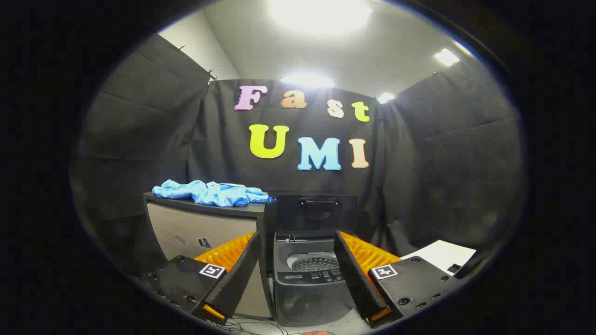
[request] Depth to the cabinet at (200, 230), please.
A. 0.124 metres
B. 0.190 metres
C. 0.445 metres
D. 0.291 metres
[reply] D.
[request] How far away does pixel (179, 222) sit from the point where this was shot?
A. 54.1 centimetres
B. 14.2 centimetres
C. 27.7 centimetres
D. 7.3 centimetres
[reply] C.
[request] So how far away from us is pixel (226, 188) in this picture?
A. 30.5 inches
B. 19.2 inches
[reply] B.
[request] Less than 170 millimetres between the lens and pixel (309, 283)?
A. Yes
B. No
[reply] B.
